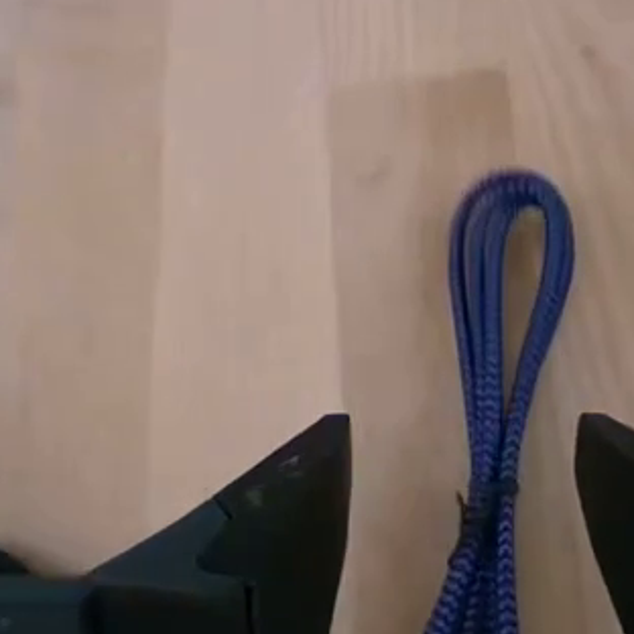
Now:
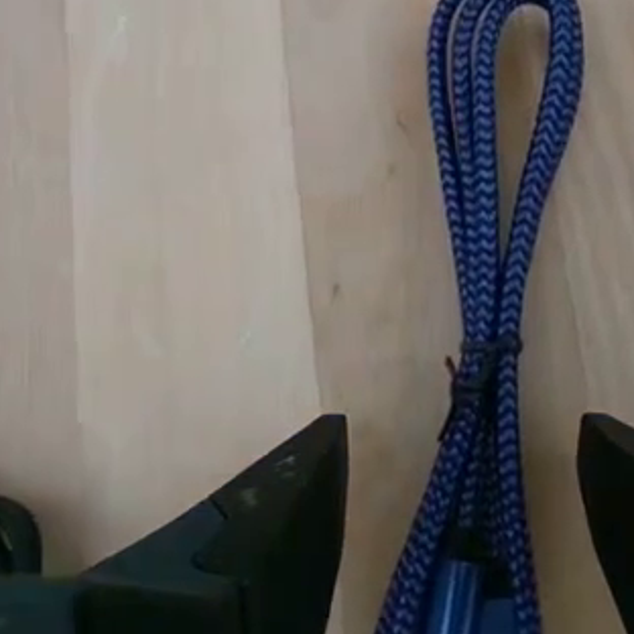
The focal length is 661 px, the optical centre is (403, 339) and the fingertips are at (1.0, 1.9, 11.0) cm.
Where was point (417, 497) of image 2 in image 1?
[427, 612]
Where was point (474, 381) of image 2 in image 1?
[479, 514]
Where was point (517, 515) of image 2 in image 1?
[511, 630]
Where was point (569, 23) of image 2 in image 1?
[563, 226]
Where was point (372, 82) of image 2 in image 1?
[403, 259]
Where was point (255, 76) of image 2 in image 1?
[308, 245]
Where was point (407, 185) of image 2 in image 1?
[429, 348]
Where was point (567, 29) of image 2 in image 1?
[560, 234]
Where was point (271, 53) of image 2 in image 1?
[323, 228]
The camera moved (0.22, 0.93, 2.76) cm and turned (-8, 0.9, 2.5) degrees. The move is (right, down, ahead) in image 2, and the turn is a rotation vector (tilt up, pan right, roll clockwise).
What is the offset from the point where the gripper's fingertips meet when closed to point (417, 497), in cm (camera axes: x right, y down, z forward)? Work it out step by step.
Same point in image 1: (427, 612)
Lens distortion: small, but the parallax is too slight for a reliable depth
Depth by eye ≈ 11.5 cm
Right of the camera = (x − centre x) × depth ÷ focal length = (417 − 403) × 11.5 ÷ 661 = 0.2 cm
Down from the camera = (y − centre y) × depth ÷ focal length = (497 − 339) × 11.5 ÷ 661 = 2.7 cm
Offset = (right, down, depth) − fingertips = (0.2, 2.7, 11.5) − (1.0, 1.9, 11.0) = (-0.8, 0.8, 0.5) cm
If I closed now, would that point be between the fingertips? yes
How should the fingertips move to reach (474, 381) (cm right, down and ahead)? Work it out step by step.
Same point in image 1: (479, 514)
Lens distortion: small
With the camera's turn undone = (479, 514) rotated by (8, -0.9, -2.5) degrees = (472, 415)
Shift in y = 415 − 381 = 34 px
Pixels from centre = 415 − 339 = 76 px
Depth = (focal length × move down − pixels from centre × move ahead) ÷ shift = (661 × 0.93 − 76 × 2.76) ÷ 34 = (614.73 − 209.76) ÷ 34 = 404.97 ÷ 34 = 11.9 cm
Right of the camera = (x − centre x) × depth ÷ focal length = (474 − 403) × 11.9 ÷ 661 = 1.3 cm
Down from the camera = (y − centre y) × depth ÷ focal length = (381 − 339) × 11.9 ÷ 661 = 0.8 cm
Offset = (right, down, depth) − fingertips = (1.3, 0.8, 11.9) − (1.0, 1.9, 11.0) = (0.3, -1.1, 0.9) cm
If I closed now, would that point be between the fingertips? maybe
